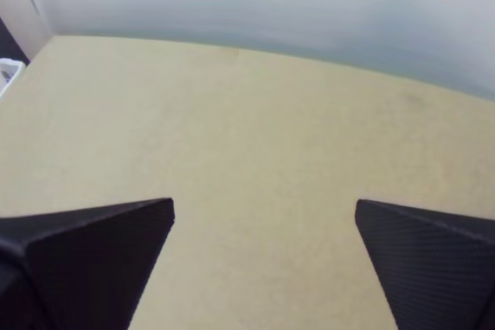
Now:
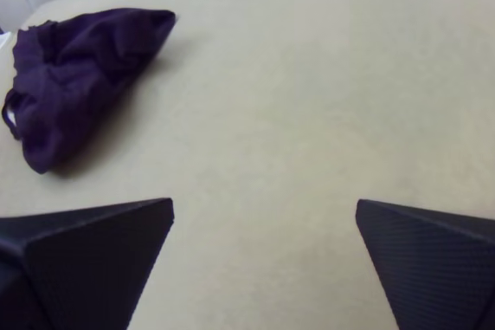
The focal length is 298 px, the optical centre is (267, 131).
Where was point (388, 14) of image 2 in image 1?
[402, 157]
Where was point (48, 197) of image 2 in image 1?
hidden
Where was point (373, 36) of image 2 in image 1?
[385, 186]
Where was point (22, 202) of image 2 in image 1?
hidden
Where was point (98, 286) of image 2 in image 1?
on the gripper
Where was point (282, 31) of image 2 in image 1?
[306, 170]
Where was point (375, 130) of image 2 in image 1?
[369, 284]
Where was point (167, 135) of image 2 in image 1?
[205, 265]
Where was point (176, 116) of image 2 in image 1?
[211, 248]
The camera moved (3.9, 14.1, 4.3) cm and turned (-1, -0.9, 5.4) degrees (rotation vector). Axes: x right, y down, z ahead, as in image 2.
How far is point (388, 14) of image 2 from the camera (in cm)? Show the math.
Match in image 1: (402, 157)
Lens distortion: too large to triangulate
Depth ≈ 29.4 cm
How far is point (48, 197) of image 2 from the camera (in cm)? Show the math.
Match in image 1: hidden, so can't triangulate
Depth ≈ 23.9 cm
